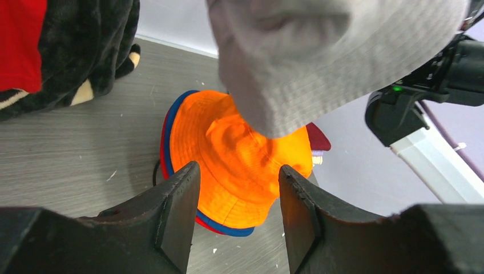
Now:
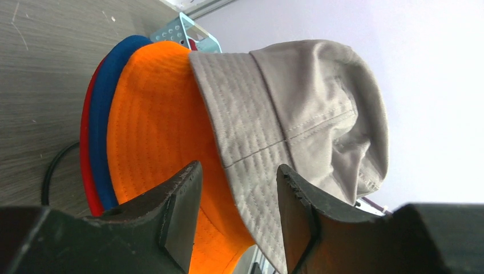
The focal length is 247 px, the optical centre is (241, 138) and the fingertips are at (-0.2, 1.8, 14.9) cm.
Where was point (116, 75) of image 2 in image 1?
[177, 108]
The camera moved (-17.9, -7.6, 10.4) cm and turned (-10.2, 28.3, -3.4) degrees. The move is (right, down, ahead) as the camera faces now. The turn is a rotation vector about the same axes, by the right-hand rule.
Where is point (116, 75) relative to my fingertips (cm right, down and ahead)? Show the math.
In image 1: (177, 108)
Lens distortion: small
With the camera's turn undone = (177, 108) rotated by (10.2, -28.3, 3.4) degrees = (8, 33)
Disparity in x = 8 − 116 = -108 px
Pixels from centre = 8 − 241 = -233 px
Depth = (focal length × move right − pixels from centre × move ahead) / disparity = (247 × (-17.9) − (-233) × 10.4) / (-108) = (-4421.3 − (-2423.2)) / (-108) = -1998.1 / (-108) = 18.5 cm
Right of the camera ≈ -9.5 cm
Down from the camera ≈ -4.8 cm
Offset = (right, down, depth) − fingertips = (-9.5, -4.8, 18.5) − (-0.2, 1.8, 14.9) = (-9.3, -6.6, 3.6) cm
Would the fingertips close on that exact spot? no
